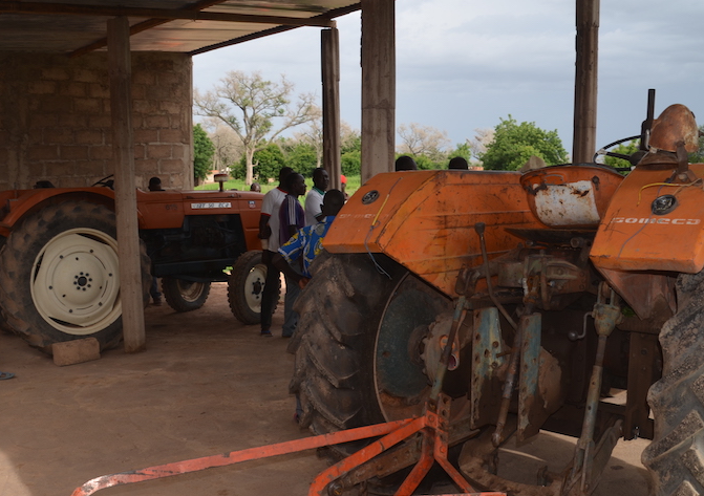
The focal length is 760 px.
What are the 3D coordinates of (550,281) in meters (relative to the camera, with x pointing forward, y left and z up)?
(3.03, -0.79, -0.13)

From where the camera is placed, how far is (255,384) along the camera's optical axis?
608 centimetres

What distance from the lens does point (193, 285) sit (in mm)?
9618

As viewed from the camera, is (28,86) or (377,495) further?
(28,86)

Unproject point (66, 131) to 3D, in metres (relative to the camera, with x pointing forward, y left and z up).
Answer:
(11.55, 4.32, 1.76)

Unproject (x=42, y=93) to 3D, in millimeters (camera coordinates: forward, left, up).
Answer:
(11344, 4588, 2283)

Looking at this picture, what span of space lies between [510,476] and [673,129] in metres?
2.19

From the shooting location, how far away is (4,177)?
1112cm

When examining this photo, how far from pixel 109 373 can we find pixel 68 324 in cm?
115

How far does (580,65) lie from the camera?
688cm

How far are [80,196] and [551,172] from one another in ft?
19.0

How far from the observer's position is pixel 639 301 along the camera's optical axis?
2747mm

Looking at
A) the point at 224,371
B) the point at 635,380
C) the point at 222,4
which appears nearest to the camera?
the point at 635,380

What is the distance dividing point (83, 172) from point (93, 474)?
848 cm

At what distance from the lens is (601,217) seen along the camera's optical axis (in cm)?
291

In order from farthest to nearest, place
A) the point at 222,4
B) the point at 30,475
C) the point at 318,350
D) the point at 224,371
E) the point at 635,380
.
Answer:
the point at 222,4 > the point at 224,371 > the point at 30,475 > the point at 318,350 > the point at 635,380

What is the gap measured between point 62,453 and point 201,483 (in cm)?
109

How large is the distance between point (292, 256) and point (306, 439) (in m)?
3.31

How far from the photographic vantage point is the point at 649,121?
3534 mm

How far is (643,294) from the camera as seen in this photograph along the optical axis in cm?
277

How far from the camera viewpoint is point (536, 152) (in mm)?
19373

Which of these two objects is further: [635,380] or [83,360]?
[83,360]
